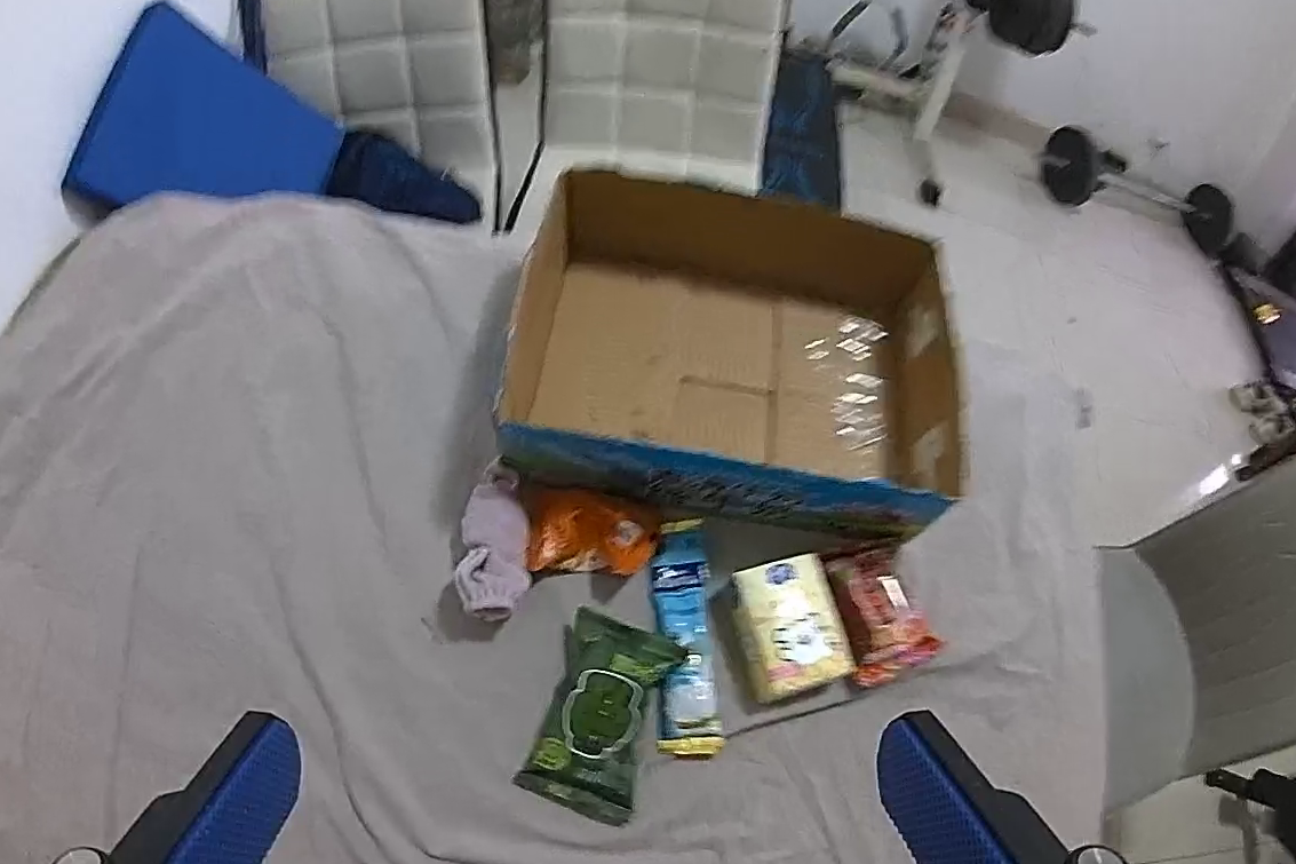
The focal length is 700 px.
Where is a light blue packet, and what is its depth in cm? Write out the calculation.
Location: (684, 634)
Edges: (670, 530), (693, 755)
Apparent size = sqrt((693 - 670)^2 + (755 - 530)^2) = 226 px
Physical size ≈ 15.4 cm
Distance from the camera = focal length * physical size / apparent size = 700 * 15.4 / 226 = 47.7 cm
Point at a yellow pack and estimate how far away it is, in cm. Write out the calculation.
Location: (789, 631)
Edges: (773, 562), (806, 693)
Apparent size = sqrt((806 - 773)^2 + (693 - 562)^2) = 135 px
Physical size ≈ 9.0 cm
Distance from the camera = focal length * physical size / apparent size = 700 * 9.0 / 135 = 46.7 cm
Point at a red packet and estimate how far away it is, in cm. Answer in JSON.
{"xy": [879, 618], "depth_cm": 45.6}
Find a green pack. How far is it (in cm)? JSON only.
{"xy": [597, 724], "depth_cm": 42.9}
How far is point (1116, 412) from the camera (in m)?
1.453
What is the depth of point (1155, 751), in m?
0.693
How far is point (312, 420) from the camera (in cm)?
51.4
